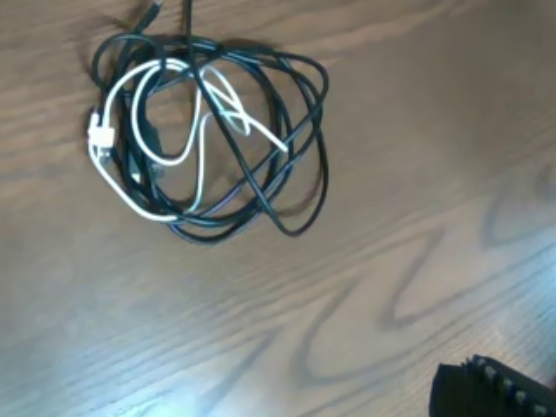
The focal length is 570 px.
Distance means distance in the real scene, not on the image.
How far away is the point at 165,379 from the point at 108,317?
0.064 metres

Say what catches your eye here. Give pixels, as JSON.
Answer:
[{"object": "white cable", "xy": [101, 136]}]

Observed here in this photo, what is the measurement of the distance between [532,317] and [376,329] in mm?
185

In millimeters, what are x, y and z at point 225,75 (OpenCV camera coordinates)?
(-45, -111, 466)

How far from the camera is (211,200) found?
449 mm

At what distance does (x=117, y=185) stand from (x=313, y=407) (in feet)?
0.789

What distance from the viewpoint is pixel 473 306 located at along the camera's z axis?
1.863 feet

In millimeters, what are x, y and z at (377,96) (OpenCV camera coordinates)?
(89, -104, 541)

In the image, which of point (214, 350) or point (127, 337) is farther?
point (214, 350)

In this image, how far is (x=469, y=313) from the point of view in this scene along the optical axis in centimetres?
56.5

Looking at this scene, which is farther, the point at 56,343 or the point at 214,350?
the point at 214,350

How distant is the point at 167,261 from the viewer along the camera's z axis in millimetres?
426

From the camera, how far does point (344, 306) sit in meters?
0.499

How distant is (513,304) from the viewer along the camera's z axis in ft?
1.943

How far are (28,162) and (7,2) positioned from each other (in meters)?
0.121

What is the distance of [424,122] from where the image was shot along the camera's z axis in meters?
0.564

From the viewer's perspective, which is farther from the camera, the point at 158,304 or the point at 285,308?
the point at 285,308

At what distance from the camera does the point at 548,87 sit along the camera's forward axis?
651 millimetres
